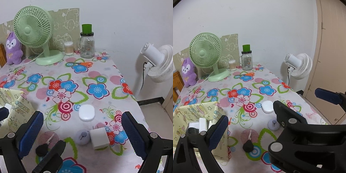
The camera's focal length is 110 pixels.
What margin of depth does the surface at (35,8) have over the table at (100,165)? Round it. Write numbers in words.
thirteen centimetres
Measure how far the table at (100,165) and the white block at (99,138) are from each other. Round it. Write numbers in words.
seven centimetres
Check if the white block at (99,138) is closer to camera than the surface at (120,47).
yes
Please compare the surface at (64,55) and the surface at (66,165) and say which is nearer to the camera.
the surface at (66,165)
